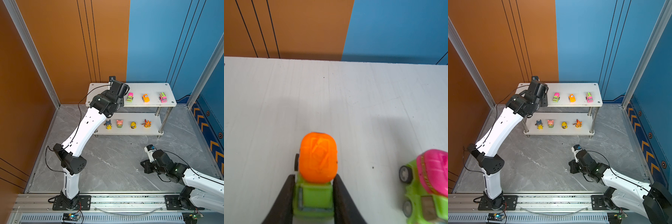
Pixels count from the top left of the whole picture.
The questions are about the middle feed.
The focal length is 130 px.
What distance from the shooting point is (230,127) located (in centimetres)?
11.4

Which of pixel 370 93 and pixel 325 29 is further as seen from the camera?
pixel 325 29

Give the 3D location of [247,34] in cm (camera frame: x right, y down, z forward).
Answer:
(-24.9, -20.6, 31.2)

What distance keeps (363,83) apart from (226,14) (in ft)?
1.231

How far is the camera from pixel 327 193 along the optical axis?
0.074 meters

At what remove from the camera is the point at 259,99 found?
136 millimetres

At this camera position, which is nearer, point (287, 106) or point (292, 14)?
point (287, 106)

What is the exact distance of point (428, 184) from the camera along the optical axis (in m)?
0.099

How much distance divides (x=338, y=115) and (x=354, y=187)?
0.067 m

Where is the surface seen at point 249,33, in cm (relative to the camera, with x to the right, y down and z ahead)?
(-24.5, -20.8, 31.2)

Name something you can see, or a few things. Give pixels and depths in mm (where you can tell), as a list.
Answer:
- orange-topped green car [317, 161]
- pink-topped green car [441, 174]: 96 mm

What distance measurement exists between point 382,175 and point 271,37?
39.8cm

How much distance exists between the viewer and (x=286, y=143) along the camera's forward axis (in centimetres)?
11.8

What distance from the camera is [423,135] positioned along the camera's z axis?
0.150 meters

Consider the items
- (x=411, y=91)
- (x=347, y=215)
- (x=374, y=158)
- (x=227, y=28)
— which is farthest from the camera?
(x=227, y=28)

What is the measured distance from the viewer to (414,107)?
168mm

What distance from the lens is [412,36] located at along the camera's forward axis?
0.392 m

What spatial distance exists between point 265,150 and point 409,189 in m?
0.126
